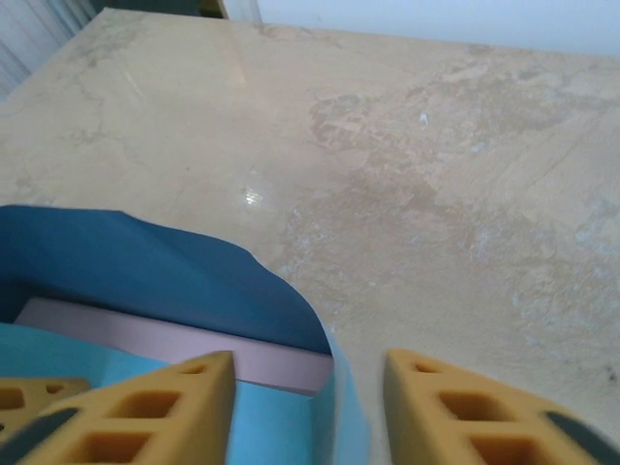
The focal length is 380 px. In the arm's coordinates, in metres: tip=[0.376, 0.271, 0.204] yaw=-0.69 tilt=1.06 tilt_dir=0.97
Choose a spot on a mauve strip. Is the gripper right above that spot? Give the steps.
Mauve strip: at (175, 339)
Where the gripper would land: (356, 439)
Error right in the picture ≈ -0.062 m
Error up in the picture ≈ 0.023 m
Picture right, in the arm's axes = (cos(yaw), sin(yaw)) = (cos(-0.69), sin(-0.69)) = (0.771, -0.637)
Picture up, in the arm's axes = (-sin(yaw), cos(yaw)) = (0.637, 0.771)
Move = error right · picture right + error up · picture up = -0.062 · (0.771, -0.637) + 0.023 · (0.637, 0.771) = (-0.033, 0.057) m
Target = tip + move = (0.376, 0.271) + (-0.033, 0.057) = (0.343, 0.328) m
Length of the move = √((-0.033)² + 0.057²) = 0.066 m
Lined up (within 0.02 m)? 0.066 ≥ 0.02, so no
